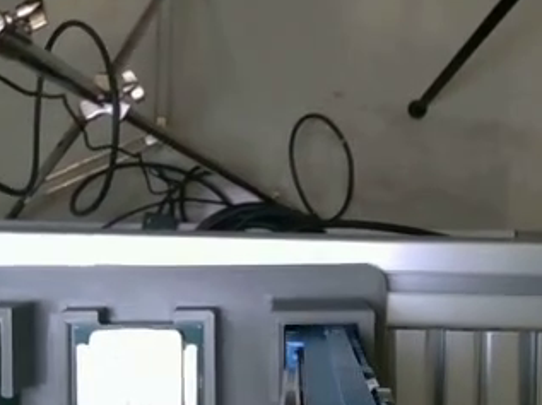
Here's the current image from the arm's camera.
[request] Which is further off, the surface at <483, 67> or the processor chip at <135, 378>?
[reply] the surface at <483, 67>
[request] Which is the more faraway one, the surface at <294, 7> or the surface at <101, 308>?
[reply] the surface at <294, 7>
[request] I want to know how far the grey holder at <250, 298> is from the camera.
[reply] approximately 280 millimeters
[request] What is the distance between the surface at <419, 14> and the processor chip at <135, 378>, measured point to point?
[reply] approximately 982 millimeters
